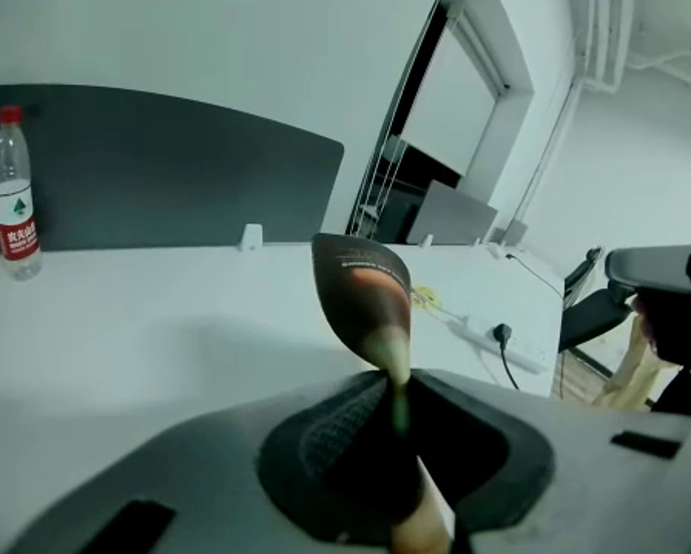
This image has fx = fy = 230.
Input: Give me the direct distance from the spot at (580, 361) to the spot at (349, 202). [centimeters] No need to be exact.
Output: They're about 300 centimeters apart.
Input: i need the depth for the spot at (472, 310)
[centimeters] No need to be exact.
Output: Roughly 52 centimeters from the viewpoint.
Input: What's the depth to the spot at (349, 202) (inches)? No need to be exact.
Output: Depth: 31 inches.
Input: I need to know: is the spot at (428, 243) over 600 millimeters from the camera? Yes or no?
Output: yes
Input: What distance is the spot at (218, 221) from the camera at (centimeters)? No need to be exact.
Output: Around 40 centimeters.
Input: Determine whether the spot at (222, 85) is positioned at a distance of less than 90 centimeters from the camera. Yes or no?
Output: yes
